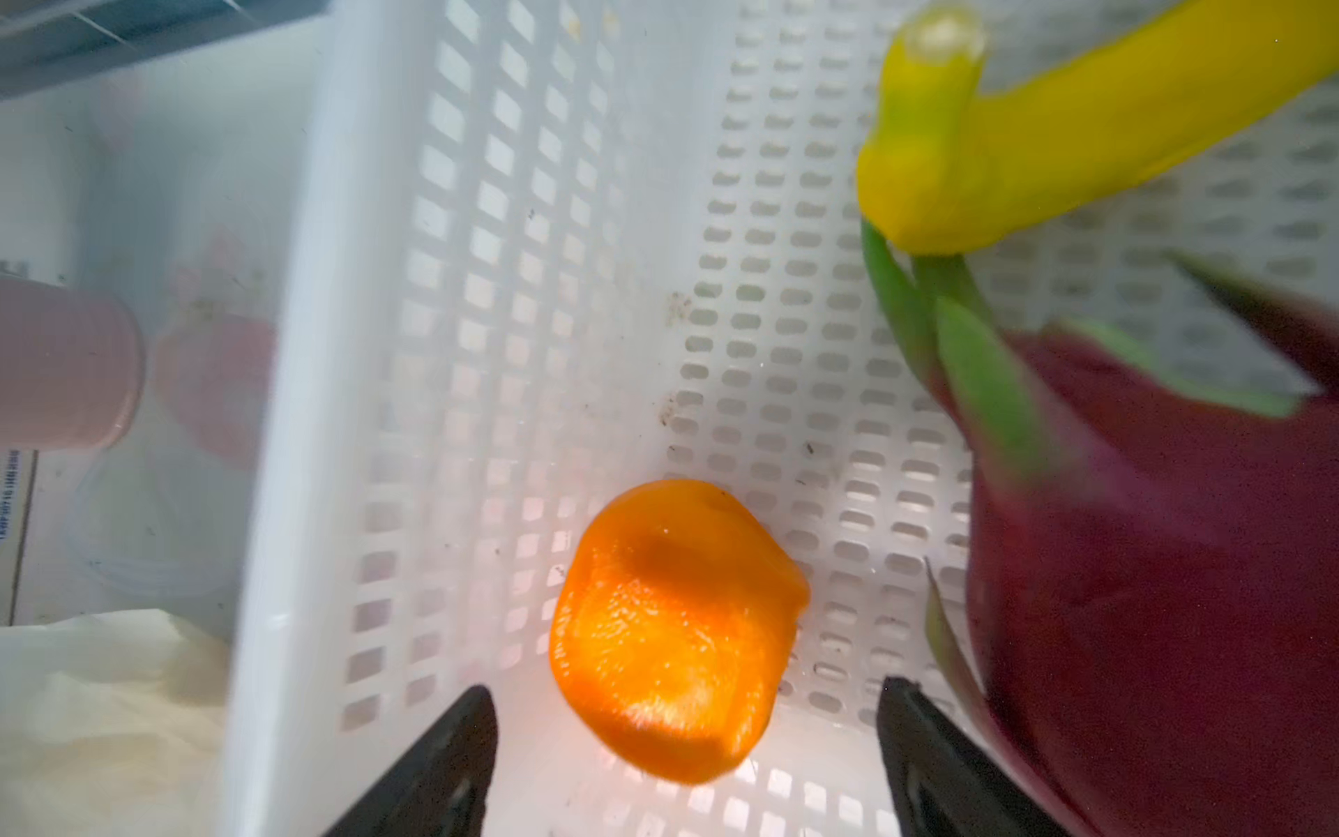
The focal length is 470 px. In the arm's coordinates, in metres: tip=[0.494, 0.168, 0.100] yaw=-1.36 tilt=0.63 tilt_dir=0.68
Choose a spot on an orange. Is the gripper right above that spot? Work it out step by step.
Orange: pixel (681, 637)
Where the gripper would land: (706, 663)
Gap right in the image: about -0.007 m
Gap up in the image: about 0.006 m
Image right, in the arm's axes = (cos(yaw), sin(yaw)) = (cos(-1.36), sin(-1.36)) = (0.209, -0.978)
Image up, in the arm's axes = (-sin(yaw), cos(yaw)) = (0.978, 0.209)
Move = gap right * image right + gap up * image up = -0.007 * (0.209, -0.978) + 0.006 * (0.978, 0.209) = (0.004, 0.008) m
Target = tip + move = (0.494, 0.168) + (0.004, 0.008) = (0.498, 0.176) m
Length of the move = sqrt(0.004^2 + 0.008^2) = 0.009 m
Lined up (within 0.02 m)? 0.009 < 0.02, so yes
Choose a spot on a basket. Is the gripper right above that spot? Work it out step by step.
Basket: pixel (326, 363)
Where the gripper would land: (706, 663)
Gap right in the image: about -0.062 m
Gap up in the image: about 0.063 m
Image right, in the arm's axes = (cos(yaw), sin(yaw)) = (cos(-1.36), sin(-1.36)) = (0.209, -0.978)
Image up, in the arm's axes = (-sin(yaw), cos(yaw)) = (0.978, 0.209)
Move = gap right * image right + gap up * image up = -0.062 * (0.209, -0.978) + 0.063 * (0.978, 0.209) = (0.049, 0.074) m
Target = tip + move = (0.494, 0.168) + (0.049, 0.074) = (0.543, 0.242) m
Length of the move = sqrt(0.049^2 + 0.074^2) = 0.089 m
Lined up (within 0.02 m)? 0.089 >= 0.02, so no
